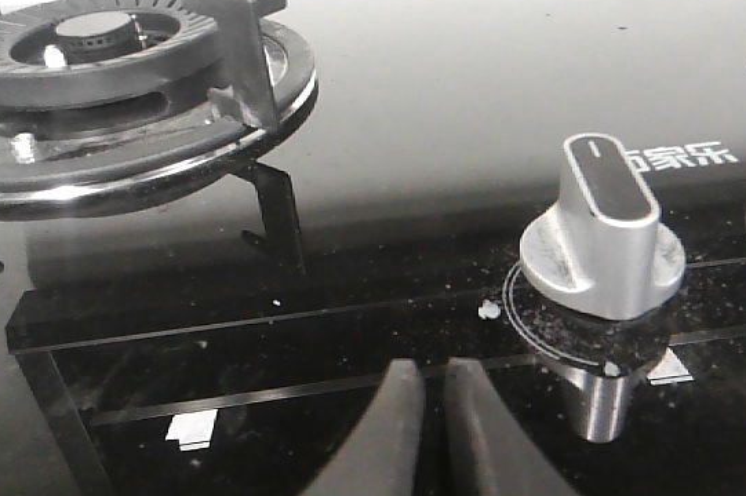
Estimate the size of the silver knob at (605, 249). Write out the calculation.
Physical span ≈ 3.7 cm
Endpoints: (578, 310), (639, 174)
Span in pixels = sqrt((639 - 578)^2 + (310 - 174)^2) = 149 px
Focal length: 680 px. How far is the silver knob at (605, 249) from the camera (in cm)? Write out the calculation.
Depth = focal length * physical span / span in pixels = 680 * 3.7 / 149 = 16.9 cm
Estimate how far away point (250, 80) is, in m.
0.251
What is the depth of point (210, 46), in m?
0.288
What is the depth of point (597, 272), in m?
0.165
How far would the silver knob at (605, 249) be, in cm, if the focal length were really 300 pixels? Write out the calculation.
Depth = focal length * physical span / span in pixels = 300 * 3.7 / 149 = 7.4 cm
